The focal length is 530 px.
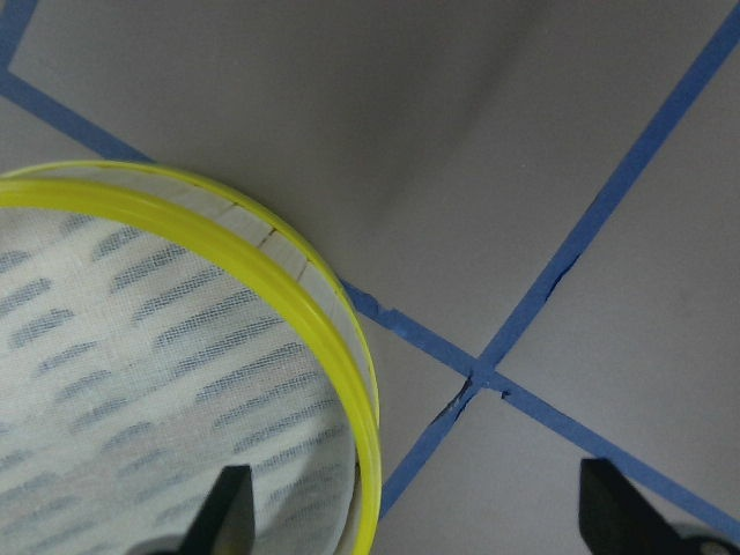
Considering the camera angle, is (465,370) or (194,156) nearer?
(194,156)

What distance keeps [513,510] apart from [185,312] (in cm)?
18.1

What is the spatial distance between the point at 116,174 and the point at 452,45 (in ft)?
0.445

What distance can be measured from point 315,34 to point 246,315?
0.111 metres

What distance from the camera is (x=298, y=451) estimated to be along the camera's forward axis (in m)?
0.221

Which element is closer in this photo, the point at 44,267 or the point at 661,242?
the point at 44,267

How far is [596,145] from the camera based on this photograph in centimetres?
21.5

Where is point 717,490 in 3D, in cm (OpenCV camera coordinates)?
(16.4, 10.5, 25.6)

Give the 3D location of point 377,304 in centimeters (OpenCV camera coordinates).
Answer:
(0.0, 1.3, 23.2)

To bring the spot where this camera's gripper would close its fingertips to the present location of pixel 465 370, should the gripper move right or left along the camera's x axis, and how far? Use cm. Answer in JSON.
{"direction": "right", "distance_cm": 2.9}

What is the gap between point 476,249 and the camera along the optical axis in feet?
0.742

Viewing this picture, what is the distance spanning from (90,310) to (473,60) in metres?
0.177

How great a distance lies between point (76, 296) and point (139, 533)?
109 mm

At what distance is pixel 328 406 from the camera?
0.706 feet

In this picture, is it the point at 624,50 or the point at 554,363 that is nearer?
the point at 624,50

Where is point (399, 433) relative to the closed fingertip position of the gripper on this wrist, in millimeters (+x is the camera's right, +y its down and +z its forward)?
(0, 14, 89)

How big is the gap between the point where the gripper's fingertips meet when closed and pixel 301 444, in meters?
0.074

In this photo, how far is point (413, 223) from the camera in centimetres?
22.3

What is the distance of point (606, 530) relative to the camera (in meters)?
0.128

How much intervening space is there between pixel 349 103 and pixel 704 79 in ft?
0.456

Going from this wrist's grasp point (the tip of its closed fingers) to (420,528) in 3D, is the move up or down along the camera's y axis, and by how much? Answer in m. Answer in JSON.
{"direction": "down", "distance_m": 0.065}

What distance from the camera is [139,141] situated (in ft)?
0.704

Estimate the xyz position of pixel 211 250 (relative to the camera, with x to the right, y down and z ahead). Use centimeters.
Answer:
(-5.1, -0.7, 16.4)

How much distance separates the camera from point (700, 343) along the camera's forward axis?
9.33 inches

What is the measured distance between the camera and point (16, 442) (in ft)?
0.723
